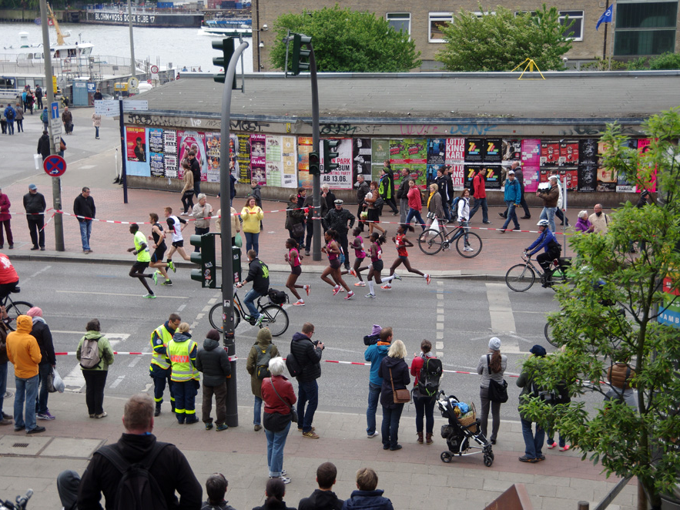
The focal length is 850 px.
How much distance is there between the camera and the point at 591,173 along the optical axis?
27.1 metres

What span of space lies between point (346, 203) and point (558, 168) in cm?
694

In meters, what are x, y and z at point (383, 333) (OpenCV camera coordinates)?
(0.61, 1.09, 11.79)

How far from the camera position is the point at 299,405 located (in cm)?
1184

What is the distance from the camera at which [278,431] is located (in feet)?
33.6

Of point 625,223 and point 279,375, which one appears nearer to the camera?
point 625,223

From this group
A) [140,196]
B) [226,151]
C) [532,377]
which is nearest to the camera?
[532,377]

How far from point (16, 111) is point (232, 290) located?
35.4 meters

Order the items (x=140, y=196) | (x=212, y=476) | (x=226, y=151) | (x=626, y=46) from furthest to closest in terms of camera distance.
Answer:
(x=626, y=46) → (x=140, y=196) → (x=226, y=151) → (x=212, y=476)

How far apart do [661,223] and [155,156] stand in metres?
25.3

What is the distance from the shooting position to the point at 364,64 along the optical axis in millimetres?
50720

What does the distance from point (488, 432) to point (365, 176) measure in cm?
1664

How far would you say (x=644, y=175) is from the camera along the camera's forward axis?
7638 millimetres

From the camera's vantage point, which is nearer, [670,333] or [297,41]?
[670,333]

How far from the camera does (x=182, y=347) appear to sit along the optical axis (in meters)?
11.9

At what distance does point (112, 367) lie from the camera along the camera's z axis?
47.5 feet

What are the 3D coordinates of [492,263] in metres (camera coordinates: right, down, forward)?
(3.81, 0.22, 21.14)

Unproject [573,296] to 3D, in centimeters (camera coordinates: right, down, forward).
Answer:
(221, 39, 802)

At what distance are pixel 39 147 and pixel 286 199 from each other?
10317 mm

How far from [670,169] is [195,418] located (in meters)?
7.62

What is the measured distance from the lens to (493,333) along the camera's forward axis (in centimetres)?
1610

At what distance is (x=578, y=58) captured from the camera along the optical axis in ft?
204

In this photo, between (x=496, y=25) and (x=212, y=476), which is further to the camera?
(x=496, y=25)
